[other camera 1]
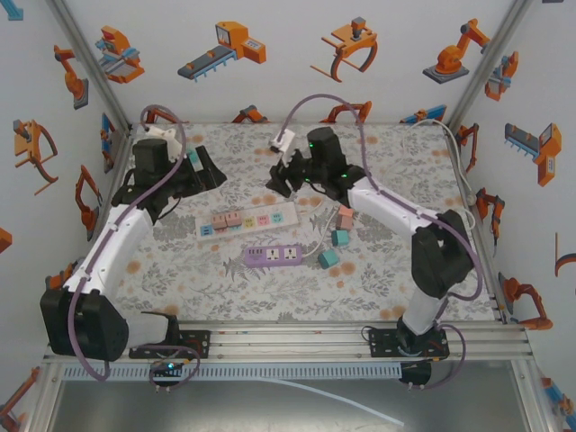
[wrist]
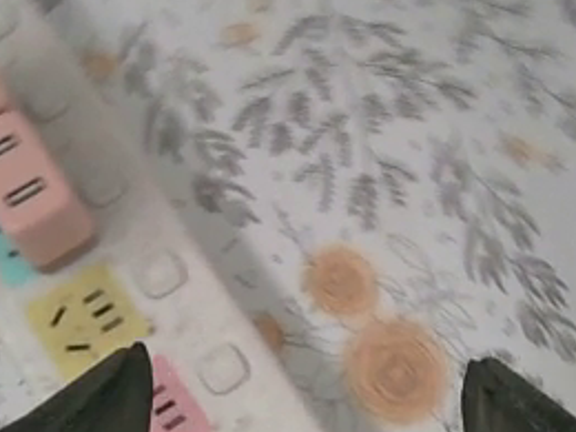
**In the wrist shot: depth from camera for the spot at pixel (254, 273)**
35.1 cm

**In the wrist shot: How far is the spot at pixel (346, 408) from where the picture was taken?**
33.3 cm

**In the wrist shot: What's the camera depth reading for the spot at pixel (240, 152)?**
37.0 cm

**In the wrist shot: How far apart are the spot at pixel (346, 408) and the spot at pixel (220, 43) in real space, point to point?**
16.8 cm

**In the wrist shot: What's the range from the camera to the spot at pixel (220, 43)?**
38.8 cm

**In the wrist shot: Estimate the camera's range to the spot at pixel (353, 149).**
37.2 cm

